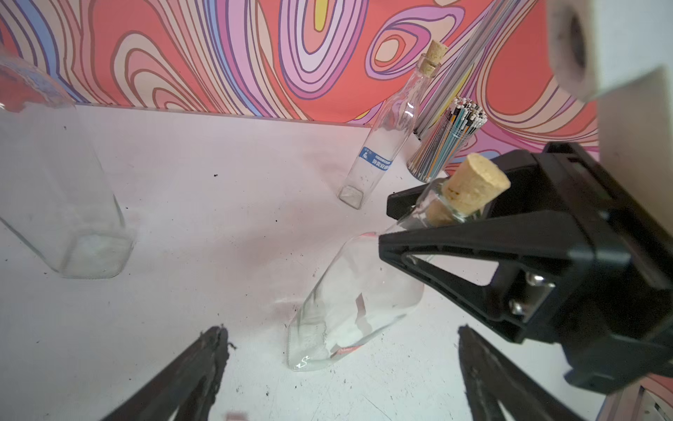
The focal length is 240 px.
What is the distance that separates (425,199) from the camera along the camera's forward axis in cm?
13.5

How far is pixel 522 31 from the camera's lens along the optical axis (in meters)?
0.57

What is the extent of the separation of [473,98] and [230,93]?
25.66 inches

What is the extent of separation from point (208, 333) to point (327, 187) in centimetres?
39.3

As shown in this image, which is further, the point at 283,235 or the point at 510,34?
the point at 510,34

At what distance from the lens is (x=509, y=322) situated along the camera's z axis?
123mm

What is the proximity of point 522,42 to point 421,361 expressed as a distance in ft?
2.33

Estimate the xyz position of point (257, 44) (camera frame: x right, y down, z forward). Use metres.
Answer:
(-0.155, -0.291, 0.450)

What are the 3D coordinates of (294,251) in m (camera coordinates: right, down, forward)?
(-0.067, 0.064, 0.361)

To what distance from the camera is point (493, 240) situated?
10.3 centimetres

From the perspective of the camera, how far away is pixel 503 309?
0.12 m

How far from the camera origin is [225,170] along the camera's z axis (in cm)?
40.6

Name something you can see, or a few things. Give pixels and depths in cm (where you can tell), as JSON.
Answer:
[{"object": "cork", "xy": [474, 189], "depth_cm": 11.2}, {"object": "clear glass bottle", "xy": [350, 302]}, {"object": "blue label", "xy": [376, 159], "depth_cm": 38.0}]

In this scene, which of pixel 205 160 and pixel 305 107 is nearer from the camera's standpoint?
pixel 205 160

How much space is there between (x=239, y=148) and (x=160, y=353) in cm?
32.1

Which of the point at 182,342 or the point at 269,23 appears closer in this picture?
the point at 182,342

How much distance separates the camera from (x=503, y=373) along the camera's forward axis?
0.07 meters

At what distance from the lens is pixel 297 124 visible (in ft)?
1.85
